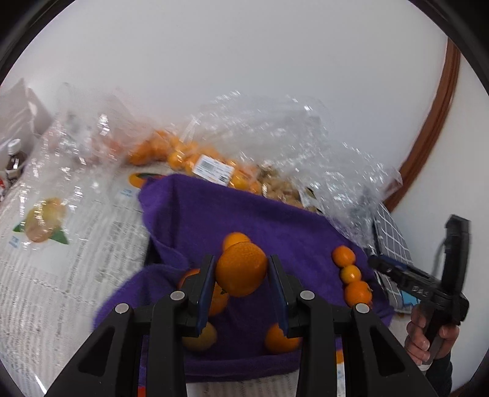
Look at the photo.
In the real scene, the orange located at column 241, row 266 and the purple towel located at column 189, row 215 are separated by 13.4 cm, point to point.
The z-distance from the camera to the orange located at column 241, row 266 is 10.6 cm.
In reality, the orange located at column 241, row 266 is 3.0 cm wide.
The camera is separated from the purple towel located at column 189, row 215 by 22.1 cm.
